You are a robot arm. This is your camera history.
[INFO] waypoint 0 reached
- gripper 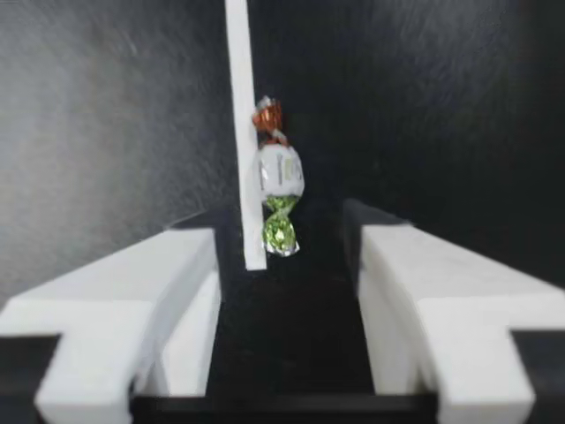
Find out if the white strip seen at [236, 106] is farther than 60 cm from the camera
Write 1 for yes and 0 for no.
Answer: 0
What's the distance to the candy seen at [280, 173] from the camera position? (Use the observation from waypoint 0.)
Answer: About 22.9 cm.
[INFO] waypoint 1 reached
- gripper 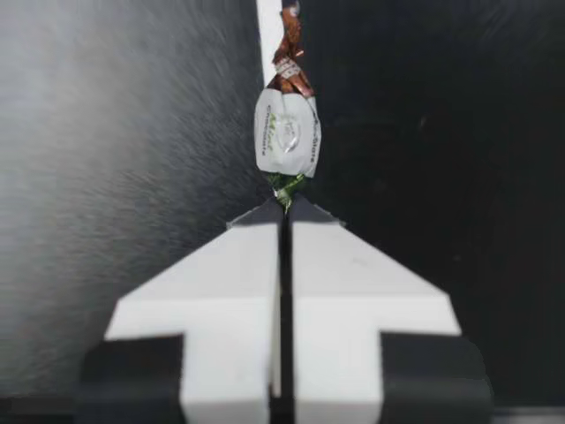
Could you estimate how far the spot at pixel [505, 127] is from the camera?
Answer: About 21.4 cm.
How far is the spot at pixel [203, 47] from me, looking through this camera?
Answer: About 21.2 cm.
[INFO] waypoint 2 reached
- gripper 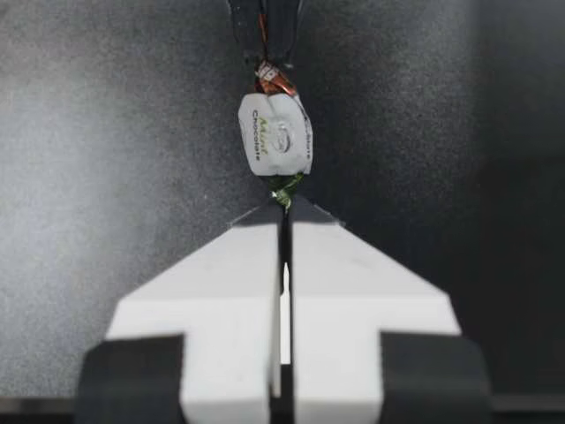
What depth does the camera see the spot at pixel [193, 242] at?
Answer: About 34.5 cm.
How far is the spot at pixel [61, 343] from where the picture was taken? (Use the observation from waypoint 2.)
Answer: About 34.0 cm.
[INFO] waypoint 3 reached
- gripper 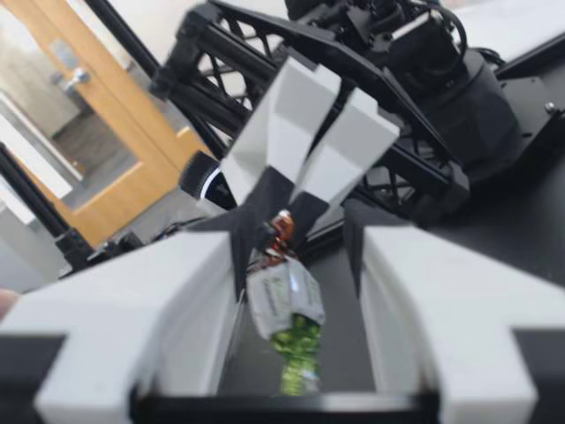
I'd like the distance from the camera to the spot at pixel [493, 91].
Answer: About 61.6 cm.
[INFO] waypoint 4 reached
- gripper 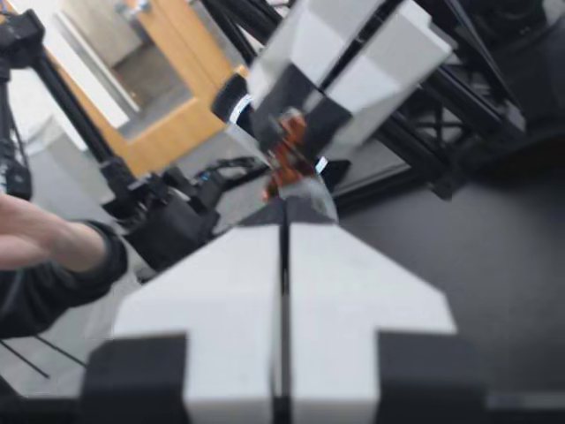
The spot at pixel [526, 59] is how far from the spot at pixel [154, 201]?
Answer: About 53.0 cm.
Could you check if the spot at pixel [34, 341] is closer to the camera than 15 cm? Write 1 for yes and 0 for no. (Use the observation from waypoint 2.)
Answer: 0
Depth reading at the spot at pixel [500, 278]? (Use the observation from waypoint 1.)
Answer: About 22.5 cm.
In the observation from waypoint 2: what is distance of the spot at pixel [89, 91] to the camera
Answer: About 36.1 cm.
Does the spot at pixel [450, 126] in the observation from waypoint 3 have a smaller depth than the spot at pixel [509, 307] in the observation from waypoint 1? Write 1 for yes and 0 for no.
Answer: 0
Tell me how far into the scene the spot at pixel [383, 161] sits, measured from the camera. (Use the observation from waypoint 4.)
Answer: About 72.4 cm.
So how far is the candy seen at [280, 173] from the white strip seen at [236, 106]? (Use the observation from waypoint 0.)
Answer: About 3.7 cm.
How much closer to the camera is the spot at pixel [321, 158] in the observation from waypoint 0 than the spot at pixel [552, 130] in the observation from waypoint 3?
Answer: 35.1 cm.
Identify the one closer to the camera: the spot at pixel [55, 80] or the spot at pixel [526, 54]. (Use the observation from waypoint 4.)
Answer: The spot at pixel [526, 54].
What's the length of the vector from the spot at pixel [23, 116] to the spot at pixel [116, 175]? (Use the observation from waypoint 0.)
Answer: About 5.0 cm.
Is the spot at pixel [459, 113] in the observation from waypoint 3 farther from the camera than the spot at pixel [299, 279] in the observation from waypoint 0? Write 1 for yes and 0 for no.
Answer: 1
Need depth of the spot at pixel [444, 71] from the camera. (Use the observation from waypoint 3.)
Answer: About 61.2 cm.
